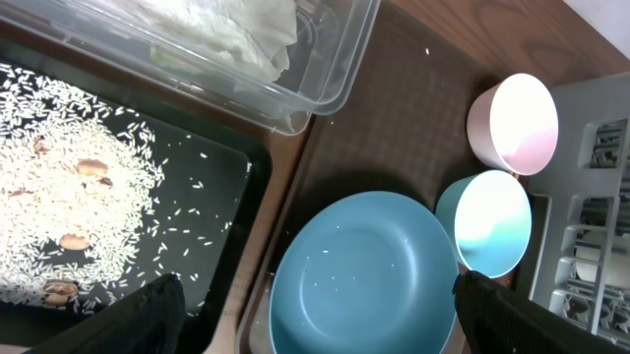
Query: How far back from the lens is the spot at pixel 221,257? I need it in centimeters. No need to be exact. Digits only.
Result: 29
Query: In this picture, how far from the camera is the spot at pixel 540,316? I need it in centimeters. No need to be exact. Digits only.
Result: 7
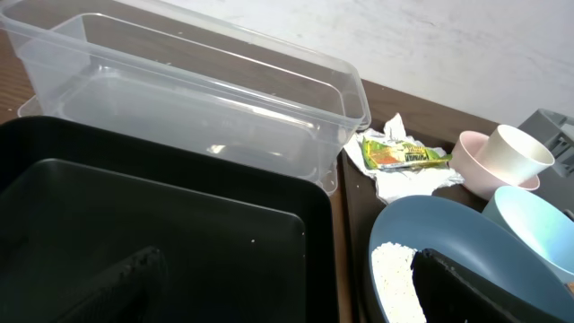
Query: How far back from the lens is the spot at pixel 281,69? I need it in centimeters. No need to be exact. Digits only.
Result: 36
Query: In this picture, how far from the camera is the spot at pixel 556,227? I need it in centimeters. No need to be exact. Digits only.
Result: 35
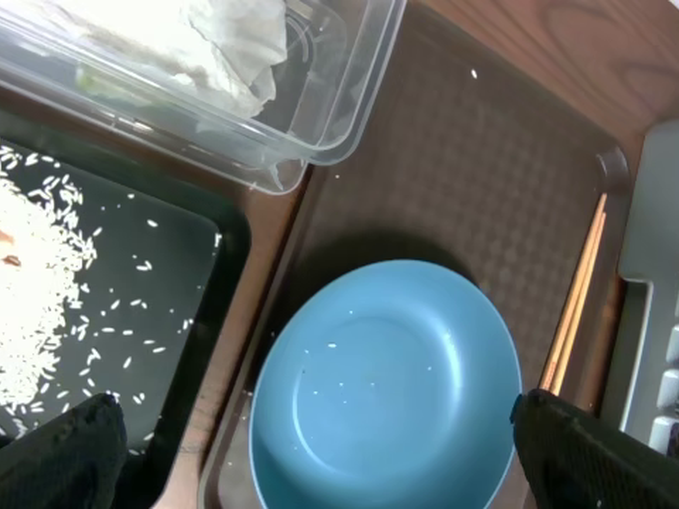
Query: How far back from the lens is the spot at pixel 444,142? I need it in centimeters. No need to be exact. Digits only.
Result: 37
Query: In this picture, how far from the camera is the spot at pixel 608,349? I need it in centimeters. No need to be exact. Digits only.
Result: 45
